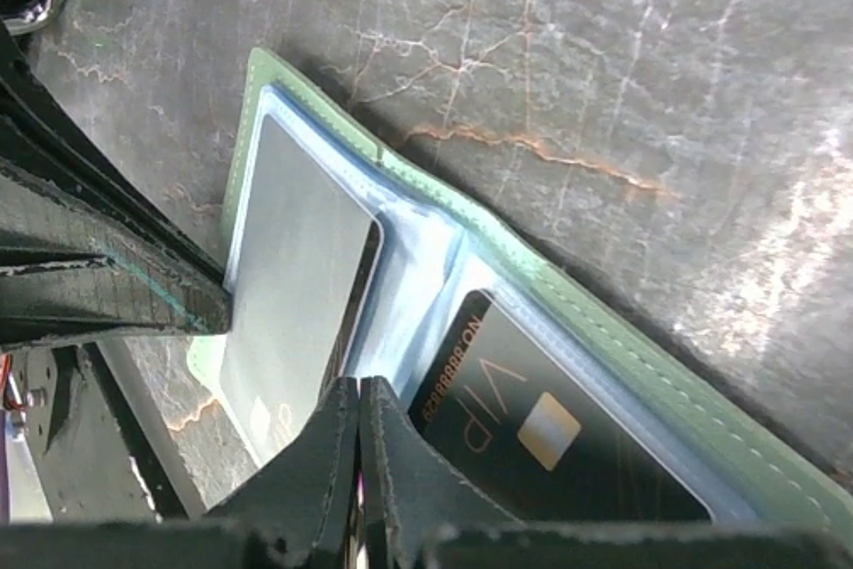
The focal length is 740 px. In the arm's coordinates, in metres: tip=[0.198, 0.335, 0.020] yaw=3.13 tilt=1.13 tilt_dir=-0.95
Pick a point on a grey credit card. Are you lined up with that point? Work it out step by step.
Grey credit card: pixel (308, 245)
Where the gripper would land if lowered straight down: (404, 384)
Gap right in the picture ≈ -0.024 m
Gap up in the picture ≈ 0.030 m
Picture right, in the arm's axes = (cos(yaw), sin(yaw)) = (cos(3.13), sin(3.13)) = (-1.000, 0.012)
Picture up, in the arm's axes = (-sin(yaw), cos(yaw)) = (-0.012, -1.000)
Move = gap right × picture right + gap up × picture up = -0.024 × (-1.000, 0.012) + 0.030 × (-0.012, -1.000) = (0.024, -0.030) m
Goal = tip + move = (0.198, 0.335) + (0.024, -0.030) = (0.222, 0.305) m
Length of the move = √(0.024² + (-0.030)²) = 0.038 m
Lined up (within 0.02 m)? 0.038 ≥ 0.02, so no
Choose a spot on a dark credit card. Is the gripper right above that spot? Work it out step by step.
Dark credit card: pixel (507, 418)
Where the gripper would land if lowered straight down: (404, 384)
Gap right in the picture ≈ 0.033 m
Gap up in the picture ≈ -0.001 m
Picture right, in the arm's axes = (cos(yaw), sin(yaw)) = (cos(3.13), sin(3.13)) = (-1.000, 0.012)
Picture up, in the arm's axes = (-sin(yaw), cos(yaw)) = (-0.012, -1.000)
Move = gap right × picture right + gap up × picture up = 0.033 × (-1.000, 0.012) + (-0.001) × (-0.012, -1.000) = (-0.033, 0.001) m
Goal = tip + move = (0.198, 0.335) + (-0.033, 0.001) = (0.165, 0.336) m
Length of the move = √((-0.033)² + 0.001²) = 0.033 m
Lined up (within 0.02 m)? 0.033 ≥ 0.02, so no
